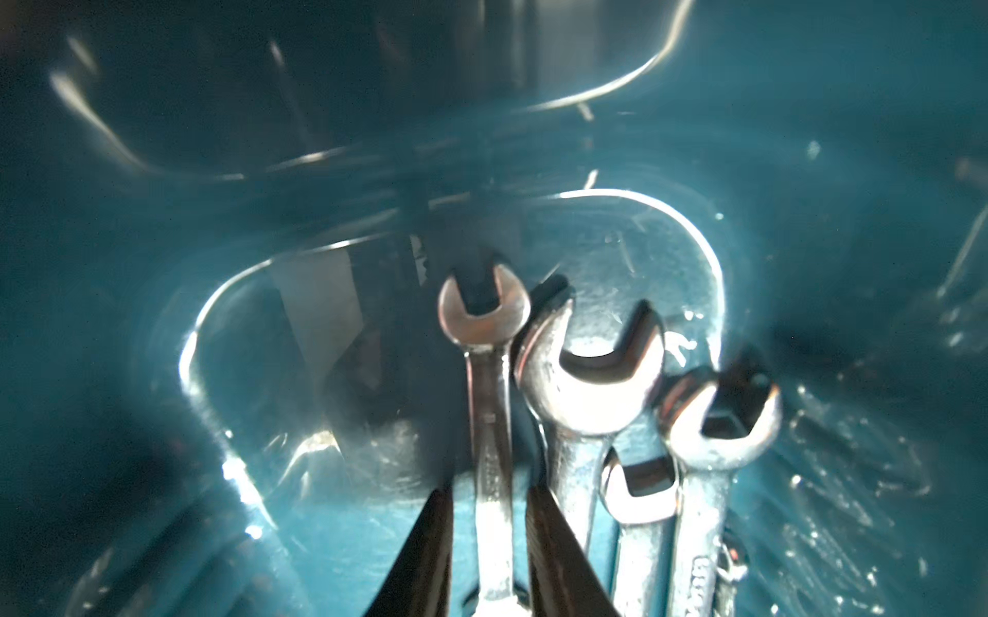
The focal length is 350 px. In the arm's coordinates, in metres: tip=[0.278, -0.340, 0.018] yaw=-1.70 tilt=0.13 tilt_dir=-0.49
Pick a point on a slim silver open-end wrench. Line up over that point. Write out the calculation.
Slim silver open-end wrench: pixel (481, 335)
Spot straight below the gripper: (491, 501)
Gap right in the image ≈ -0.001 m
Gap up in the image ≈ 0.049 m
Image right, in the arm's axes = (cos(yaw), sin(yaw)) = (cos(-1.70), sin(-1.70)) = (-0.129, -0.992)
Image up, in the arm's axes = (-sin(yaw), cos(yaw)) = (0.992, -0.129)
Move = gap right × image right + gap up × image up = -0.001 × (-0.129, -0.992) + 0.049 × (0.992, -0.129) = (0.049, -0.005) m
Goal = tip + move = (0.278, -0.340) + (0.049, -0.005) = (0.327, -0.345) m
Distance to move = √(0.049² + (-0.005)²) = 0.049 m
Lined up before the move (within 0.02 m)? 0.049 ≥ 0.02, so no
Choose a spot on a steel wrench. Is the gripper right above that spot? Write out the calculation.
Steel wrench: pixel (639, 512)
Spot straight below the gripper: (491, 501)
Gap right in the image ≈ 0.041 m
Gap up in the image ≈ -0.003 m
Image right, in the arm's axes = (cos(yaw), sin(yaw)) = (cos(-1.70), sin(-1.70)) = (-0.129, -0.992)
Image up, in the arm's axes = (-sin(yaw), cos(yaw)) = (0.992, -0.129)
Move = gap right × image right + gap up × image up = 0.041 × (-0.129, -0.992) + (-0.003) × (0.992, -0.129) = (-0.008, -0.040) m
Goal = tip + move = (0.278, -0.340) + (-0.008, -0.040) = (0.270, -0.380) m
Distance to move = √((-0.008)² + (-0.040)²) = 0.041 m
Lined up (within 0.02 m)? 0.041 ≥ 0.02, so no
